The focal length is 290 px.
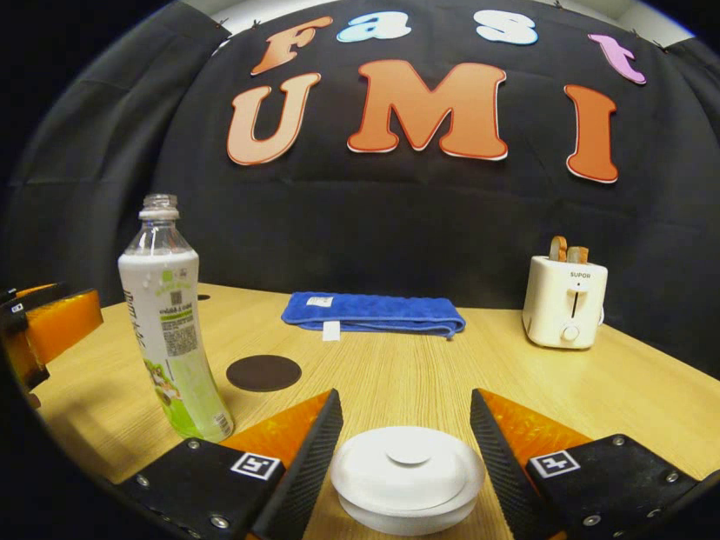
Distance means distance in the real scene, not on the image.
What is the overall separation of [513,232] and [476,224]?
95 mm

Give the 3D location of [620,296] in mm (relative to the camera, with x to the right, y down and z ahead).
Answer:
(699, 80, 502)

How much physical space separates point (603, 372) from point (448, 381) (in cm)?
25.6

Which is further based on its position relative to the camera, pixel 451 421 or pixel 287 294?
pixel 287 294

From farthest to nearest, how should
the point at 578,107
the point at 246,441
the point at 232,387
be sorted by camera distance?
the point at 578,107 > the point at 232,387 > the point at 246,441

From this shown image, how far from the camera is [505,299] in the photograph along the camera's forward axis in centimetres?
61.2

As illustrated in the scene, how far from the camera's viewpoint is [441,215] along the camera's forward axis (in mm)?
620

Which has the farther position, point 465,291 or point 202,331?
point 465,291

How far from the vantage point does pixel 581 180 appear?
0.499m

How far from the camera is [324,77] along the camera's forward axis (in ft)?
2.127

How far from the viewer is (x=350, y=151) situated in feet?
2.152

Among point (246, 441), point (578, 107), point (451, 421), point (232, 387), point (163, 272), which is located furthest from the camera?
point (578, 107)

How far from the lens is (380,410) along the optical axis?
258 mm

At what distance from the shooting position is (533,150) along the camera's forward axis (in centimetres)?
52.2

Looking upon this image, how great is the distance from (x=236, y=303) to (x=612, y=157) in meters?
1.101

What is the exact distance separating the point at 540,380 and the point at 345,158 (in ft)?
2.240

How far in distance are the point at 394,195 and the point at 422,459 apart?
628 millimetres

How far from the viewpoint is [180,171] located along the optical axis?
2.843 feet

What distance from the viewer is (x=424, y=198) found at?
62.4 centimetres

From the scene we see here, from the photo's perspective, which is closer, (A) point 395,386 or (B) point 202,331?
(A) point 395,386

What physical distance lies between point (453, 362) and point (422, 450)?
0.989 feet

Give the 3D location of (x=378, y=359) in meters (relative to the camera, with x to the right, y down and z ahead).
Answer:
(0.025, 0.150, 0.391)

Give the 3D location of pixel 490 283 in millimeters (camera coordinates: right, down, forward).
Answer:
(314, 38, 616)
